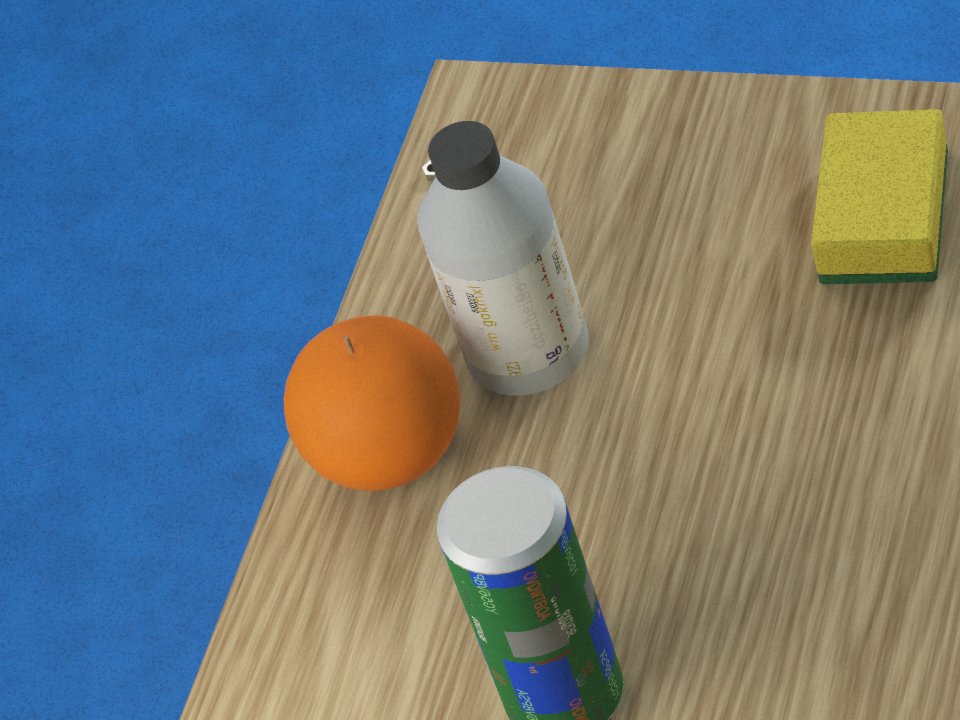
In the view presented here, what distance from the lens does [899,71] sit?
2.375 m

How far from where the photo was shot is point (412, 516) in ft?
4.480

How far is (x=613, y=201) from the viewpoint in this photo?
1.464 meters

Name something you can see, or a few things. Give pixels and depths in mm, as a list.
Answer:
- can (530, 596): 1184 mm
- sponge (880, 197): 1387 mm

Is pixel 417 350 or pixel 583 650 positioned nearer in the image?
pixel 583 650

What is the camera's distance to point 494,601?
118.6 centimetres

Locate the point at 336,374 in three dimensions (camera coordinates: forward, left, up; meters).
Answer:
(1.332, 0.065, -0.007)

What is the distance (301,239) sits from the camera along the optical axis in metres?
2.404

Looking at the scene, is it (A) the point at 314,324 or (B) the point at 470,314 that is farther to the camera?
(A) the point at 314,324

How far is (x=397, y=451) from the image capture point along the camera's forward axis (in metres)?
1.333

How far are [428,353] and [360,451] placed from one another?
55mm

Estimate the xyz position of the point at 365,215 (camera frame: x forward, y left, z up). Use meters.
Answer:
(2.405, 0.093, 0.117)

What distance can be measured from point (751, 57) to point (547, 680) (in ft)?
4.161

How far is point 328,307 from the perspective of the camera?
234.9 cm

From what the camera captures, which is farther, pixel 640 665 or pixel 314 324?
pixel 314 324

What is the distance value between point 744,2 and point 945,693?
4.262 feet

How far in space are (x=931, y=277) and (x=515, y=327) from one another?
0.647ft

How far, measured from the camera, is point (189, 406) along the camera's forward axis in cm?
231.5
